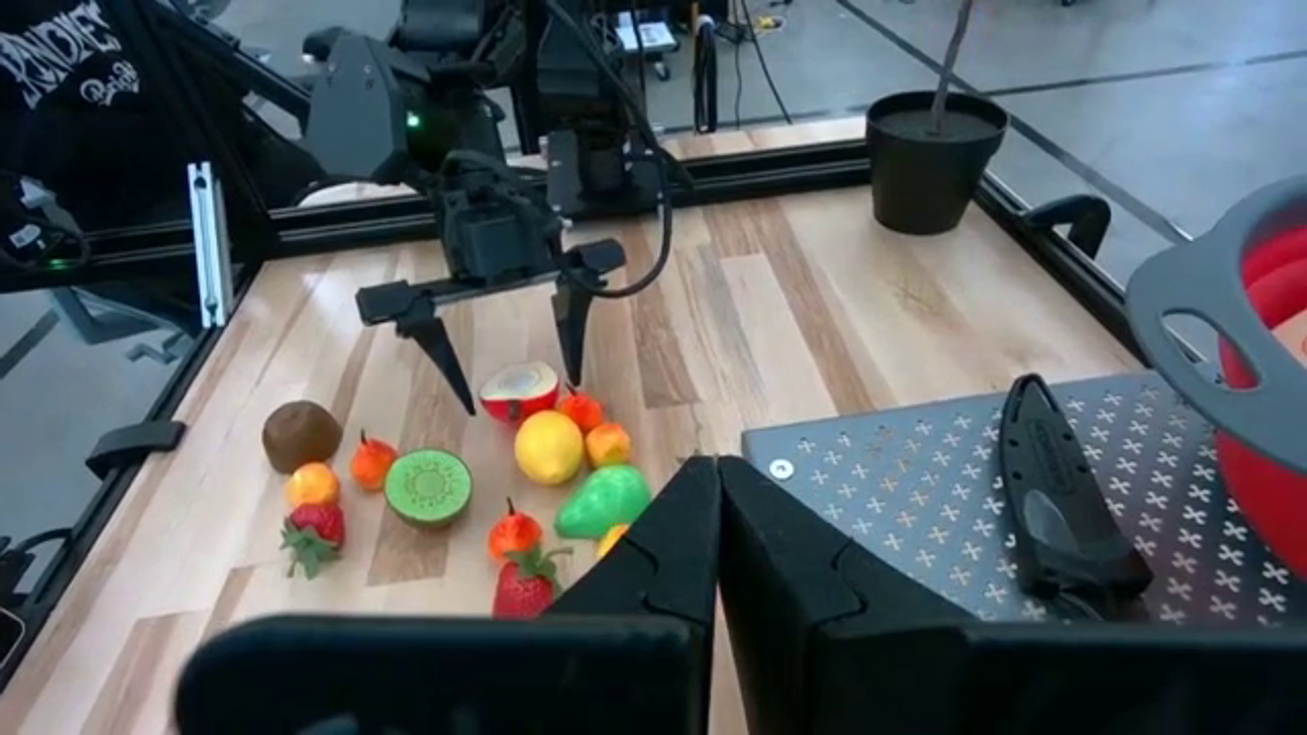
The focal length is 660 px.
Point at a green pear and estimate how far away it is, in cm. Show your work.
Position in the image: (605, 503)
Opposite edges: (571, 538), (637, 471)
Apparent span = sqrt((637 - 571)^2 + (538 - 471)^2) = 94 px
Physical span ≈ 5.6 cm
Distance from the camera = focal length * physical span / apparent span = 660 * 5.6 / 94 = 39.3 cm
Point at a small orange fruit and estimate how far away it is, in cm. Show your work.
Position in the image: (311, 486)
Opposite edges: (284, 487), (337, 481)
Apparent span = sqrt((337 - 284)^2 + (487 - 481)^2) = 53 px
Physical span ≈ 3.1 cm
Distance from the camera = focal length * physical span / apparent span = 660 * 3.1 / 53 = 38.6 cm
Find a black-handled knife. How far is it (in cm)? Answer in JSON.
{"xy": [1083, 568], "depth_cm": 19.9}
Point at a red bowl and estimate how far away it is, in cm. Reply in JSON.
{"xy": [1269, 488], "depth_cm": 19.6}
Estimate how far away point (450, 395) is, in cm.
50.6
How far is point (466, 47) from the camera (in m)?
0.418
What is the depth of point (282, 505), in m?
0.434
